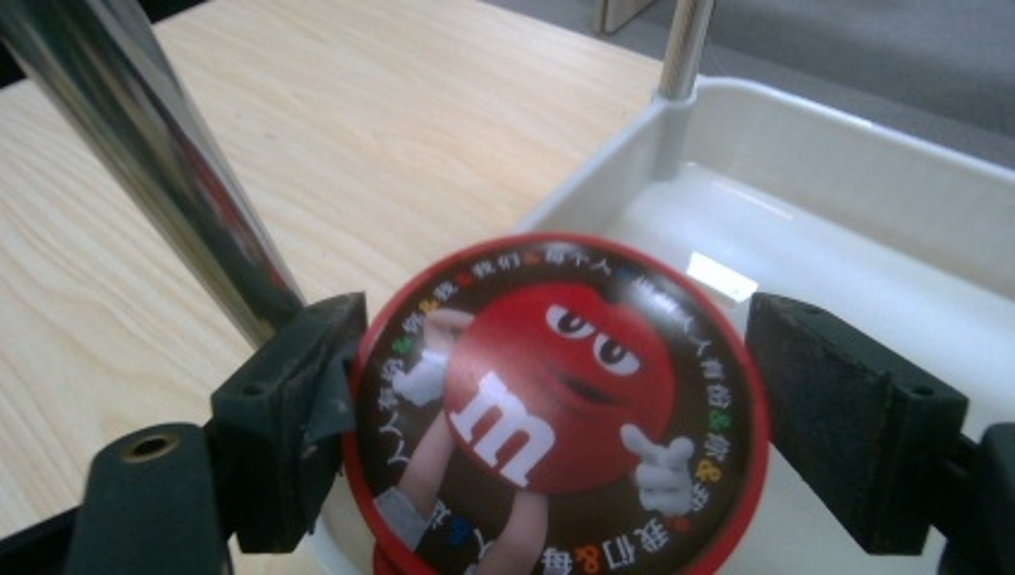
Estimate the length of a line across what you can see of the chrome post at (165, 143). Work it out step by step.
Physical size ≈ 1.2 cm
Opposite edges: (121, 180), (200, 115)
Size in the image = √((200 - 121)² + (180 - 115)²) = 102 px
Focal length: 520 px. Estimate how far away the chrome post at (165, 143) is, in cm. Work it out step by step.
Depth = focal length × physical size / size in the image = 520 × 1.2 / 102 = 6.1 cm
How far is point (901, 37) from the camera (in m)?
1.61
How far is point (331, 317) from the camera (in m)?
0.08
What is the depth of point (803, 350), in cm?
8.0
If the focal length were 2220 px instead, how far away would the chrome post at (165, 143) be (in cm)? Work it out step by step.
Depth = focal length × physical size / size in the image = 2220 × 1.2 / 102 = 26.1 cm
